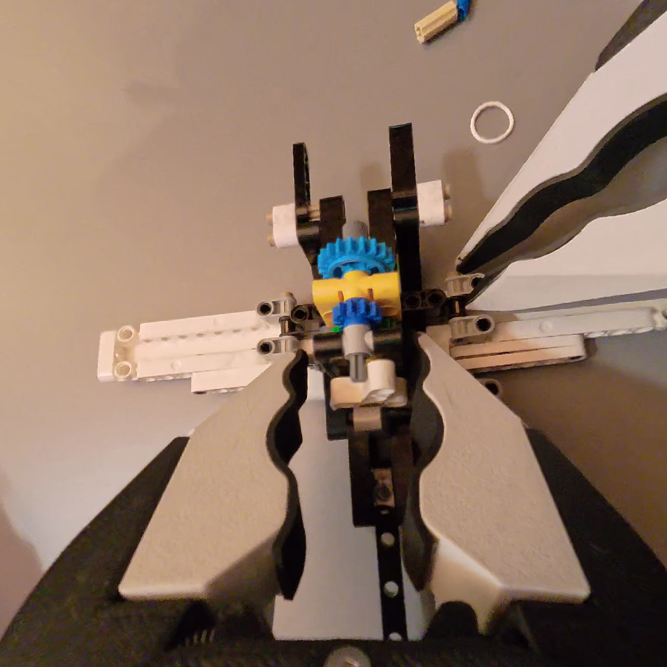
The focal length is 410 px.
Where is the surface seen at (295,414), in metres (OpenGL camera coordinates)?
(-0.009, -0.022, -0.105)

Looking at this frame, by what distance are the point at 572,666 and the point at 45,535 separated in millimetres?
215

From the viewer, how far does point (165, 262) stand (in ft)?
0.649

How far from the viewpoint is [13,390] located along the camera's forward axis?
0.200m

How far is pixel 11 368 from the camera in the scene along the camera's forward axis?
0.665ft

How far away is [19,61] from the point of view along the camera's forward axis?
0.772 ft

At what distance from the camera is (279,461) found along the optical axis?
85 mm

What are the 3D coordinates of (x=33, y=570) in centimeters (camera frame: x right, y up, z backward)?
(-13.4, -10.7, -18.0)

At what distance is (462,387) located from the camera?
0.346 ft

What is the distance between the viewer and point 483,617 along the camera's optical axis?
58 mm

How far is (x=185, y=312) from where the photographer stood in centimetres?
19.1

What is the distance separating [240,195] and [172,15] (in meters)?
0.096

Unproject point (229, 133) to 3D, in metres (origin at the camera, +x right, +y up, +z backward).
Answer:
(-0.045, 0.087, -0.204)

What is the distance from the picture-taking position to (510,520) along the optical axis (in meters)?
0.068

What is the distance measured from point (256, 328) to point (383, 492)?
0.085 metres

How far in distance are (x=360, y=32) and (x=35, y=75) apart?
16.0 centimetres
